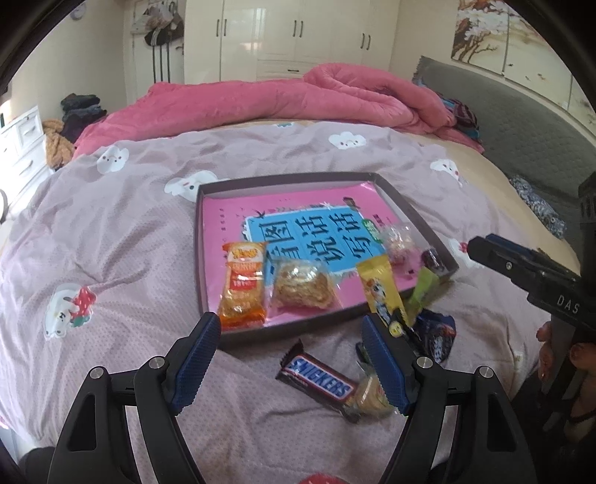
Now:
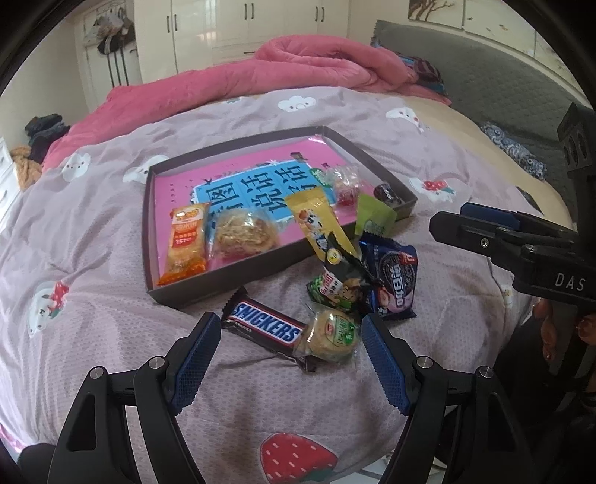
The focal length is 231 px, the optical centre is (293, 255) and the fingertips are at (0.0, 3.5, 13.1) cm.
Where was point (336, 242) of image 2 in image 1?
[401, 318]
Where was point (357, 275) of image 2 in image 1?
[413, 348]
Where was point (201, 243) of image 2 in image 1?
[260, 289]
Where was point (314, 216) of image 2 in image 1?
[379, 285]
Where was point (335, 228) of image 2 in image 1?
[397, 299]
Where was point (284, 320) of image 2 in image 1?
[337, 377]
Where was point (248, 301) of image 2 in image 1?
[305, 355]
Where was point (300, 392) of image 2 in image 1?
[341, 440]
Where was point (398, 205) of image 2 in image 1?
[442, 273]
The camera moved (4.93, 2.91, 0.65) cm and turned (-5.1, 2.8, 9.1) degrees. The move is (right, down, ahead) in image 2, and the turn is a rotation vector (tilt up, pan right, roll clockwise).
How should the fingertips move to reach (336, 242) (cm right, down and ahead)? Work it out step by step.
Same point in image 1: (401, 318)
Lens distortion: too large to triangulate
Depth ≈ 16.0 cm
Right of the camera = (x - centre x) · depth / focal length = (336 - 293) · 16.0 / 231 = 3.0 cm
Down from the camera = (y - centre y) · depth / focal length = (242 - 255) · 16.0 / 231 = -0.9 cm
Offset = (right, down, depth) - fingertips = (3.0, -0.9, 16.0) - (0.0, 3.5, 13.1) = (3.0, -4.4, 2.9) cm
Between the fingers? no
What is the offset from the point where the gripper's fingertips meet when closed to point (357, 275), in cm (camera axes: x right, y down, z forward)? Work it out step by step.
Same point in image 1: (413, 348)
Lens distortion: too large to triangulate
Depth ≈ 15.0 cm
Right of the camera = (x - centre x) · depth / focal length = (357 - 293) · 15.0 / 231 = 4.2 cm
Down from the camera = (y - centre y) · depth / focal length = (275 - 255) · 15.0 / 231 = 1.3 cm
Offset = (right, down, depth) - fingertips = (4.2, 1.3, 15.0) - (0.0, 3.5, 13.1) = (4.2, -2.2, 1.9) cm
Between the fingers? no
